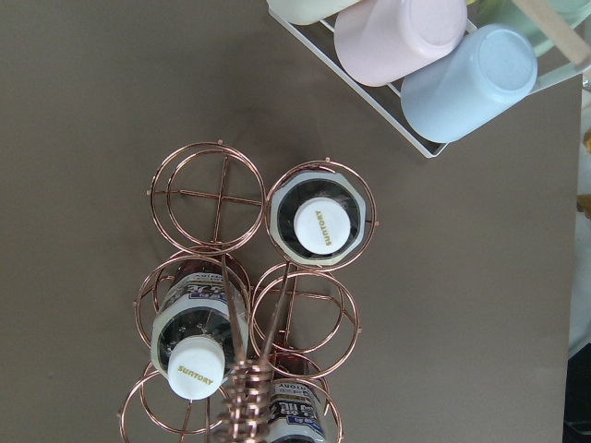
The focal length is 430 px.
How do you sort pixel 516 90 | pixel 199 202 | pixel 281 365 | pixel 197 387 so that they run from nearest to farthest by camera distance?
pixel 197 387, pixel 516 90, pixel 281 365, pixel 199 202

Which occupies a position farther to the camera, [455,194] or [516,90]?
[455,194]

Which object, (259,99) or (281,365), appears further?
(259,99)

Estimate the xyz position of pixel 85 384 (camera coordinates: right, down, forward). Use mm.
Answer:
(-214, 163, 437)

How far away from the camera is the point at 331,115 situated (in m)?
0.445

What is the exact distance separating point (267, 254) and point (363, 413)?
0.666 feet

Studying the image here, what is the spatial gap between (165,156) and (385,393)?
0.342m

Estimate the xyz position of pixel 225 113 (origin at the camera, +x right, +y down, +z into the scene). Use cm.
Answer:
(-7.1, -11.3, 43.5)

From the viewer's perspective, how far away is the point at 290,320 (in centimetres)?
45.2

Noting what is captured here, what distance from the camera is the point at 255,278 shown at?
1.467 feet

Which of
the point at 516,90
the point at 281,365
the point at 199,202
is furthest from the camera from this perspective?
the point at 199,202

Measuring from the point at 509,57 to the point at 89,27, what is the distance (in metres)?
0.378

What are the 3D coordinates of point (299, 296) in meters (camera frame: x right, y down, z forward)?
(0.004, 0.077, 0.453)

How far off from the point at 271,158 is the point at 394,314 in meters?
0.212

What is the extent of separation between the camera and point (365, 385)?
0.465 m

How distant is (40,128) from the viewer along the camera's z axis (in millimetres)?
419

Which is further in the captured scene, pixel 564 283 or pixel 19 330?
pixel 564 283

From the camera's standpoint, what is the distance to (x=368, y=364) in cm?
46.4

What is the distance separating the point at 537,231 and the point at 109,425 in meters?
0.501

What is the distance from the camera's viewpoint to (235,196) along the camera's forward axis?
1.446 feet

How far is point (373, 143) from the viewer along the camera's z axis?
451mm

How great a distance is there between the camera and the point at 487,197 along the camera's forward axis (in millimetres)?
465

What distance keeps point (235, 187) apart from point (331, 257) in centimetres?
19.7
